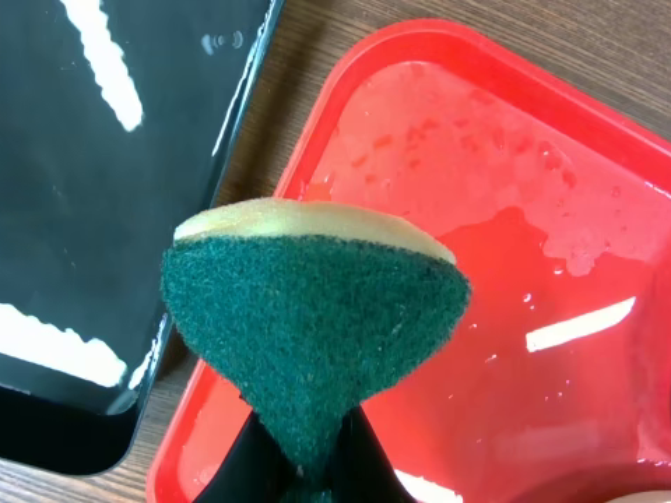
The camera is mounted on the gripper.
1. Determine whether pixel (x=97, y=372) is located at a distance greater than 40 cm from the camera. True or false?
false
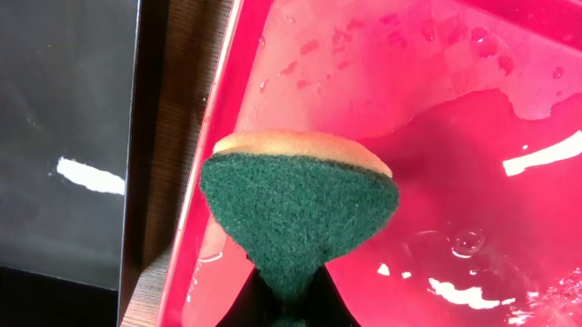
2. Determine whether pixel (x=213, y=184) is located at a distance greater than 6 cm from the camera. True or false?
true
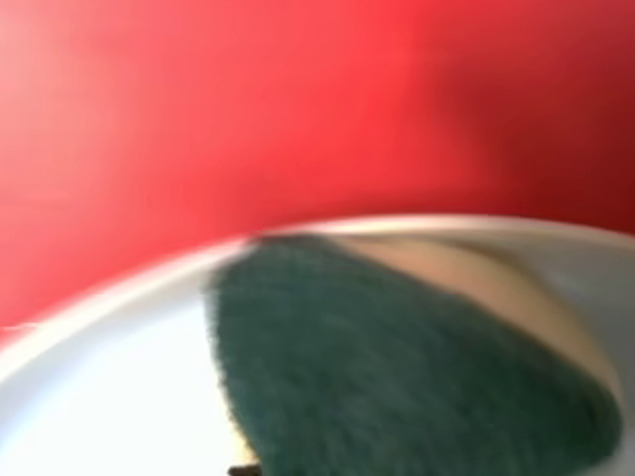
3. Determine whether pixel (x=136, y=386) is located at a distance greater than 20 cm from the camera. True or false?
false
